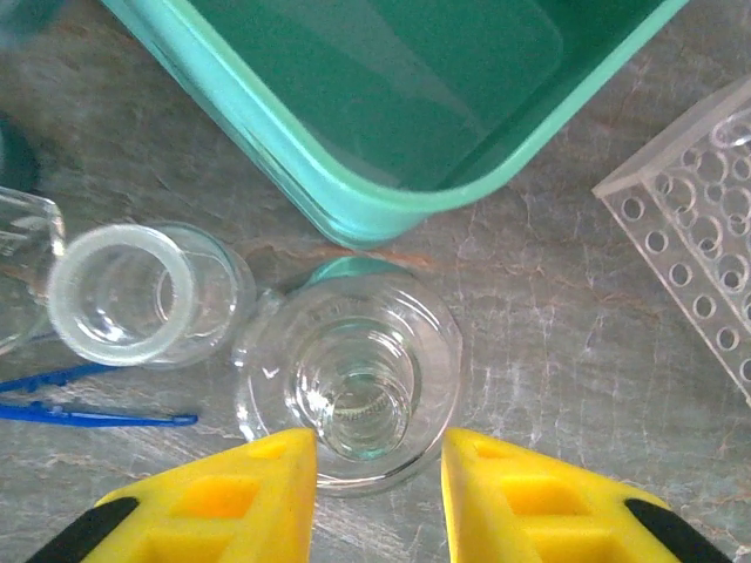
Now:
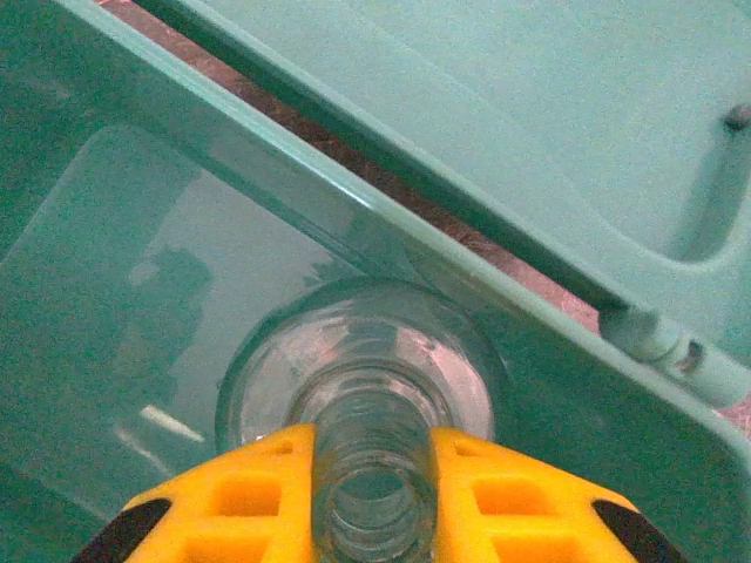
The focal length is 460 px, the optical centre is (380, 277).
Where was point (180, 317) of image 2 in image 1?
out of view
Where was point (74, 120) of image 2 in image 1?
out of view
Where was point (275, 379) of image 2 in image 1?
moved
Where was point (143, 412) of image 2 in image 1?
out of view
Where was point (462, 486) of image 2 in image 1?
on the gripper
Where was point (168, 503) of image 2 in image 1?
on the gripper
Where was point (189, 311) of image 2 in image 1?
out of view
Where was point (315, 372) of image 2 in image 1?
moved
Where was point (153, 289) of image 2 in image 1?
out of view
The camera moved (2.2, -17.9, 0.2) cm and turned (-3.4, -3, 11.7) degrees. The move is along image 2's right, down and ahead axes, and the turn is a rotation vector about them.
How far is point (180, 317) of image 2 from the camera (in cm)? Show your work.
Same point in image 1: out of view, so can't triangulate
Depth by eye: about 18.7 cm
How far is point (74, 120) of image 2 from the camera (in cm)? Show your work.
Same point in image 1: out of view, so can't triangulate
Depth by eye: about 17.3 cm
